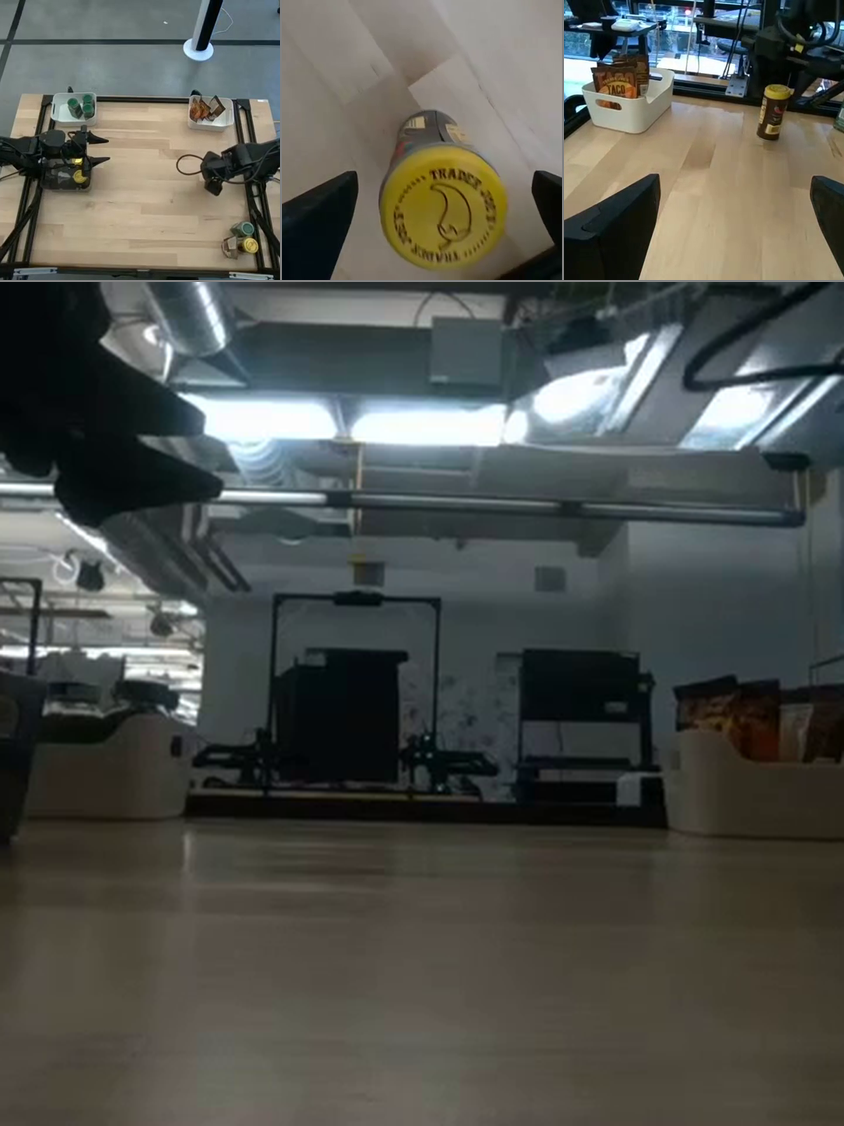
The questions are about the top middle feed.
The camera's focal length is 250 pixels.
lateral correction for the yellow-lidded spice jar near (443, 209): 0.003 m to the left
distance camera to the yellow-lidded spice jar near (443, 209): 0.091 m
